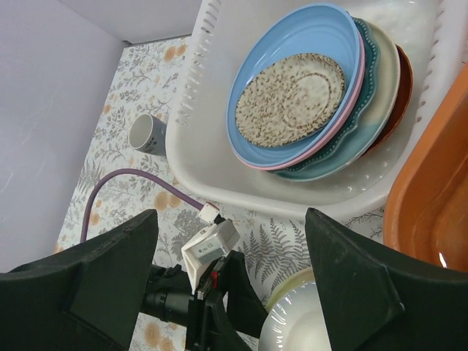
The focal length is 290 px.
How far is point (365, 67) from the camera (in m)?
0.29
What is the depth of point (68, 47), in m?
0.75
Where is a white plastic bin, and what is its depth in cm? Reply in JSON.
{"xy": [247, 18], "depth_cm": 41.1}
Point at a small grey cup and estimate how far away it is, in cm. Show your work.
Position in the image: (147, 134)
Opposite edges: (145, 152), (153, 116)
Size in pixels = √((153 - 145)² + (152 - 116)²) = 37 px
Physical size ≈ 6.5 cm
Depth = focal length · physical size / size in pixels = 290 · 6.5 / 37 = 50.9 cm
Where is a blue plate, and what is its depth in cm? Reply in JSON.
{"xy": [319, 28], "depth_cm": 33.1}
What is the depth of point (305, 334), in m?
0.34
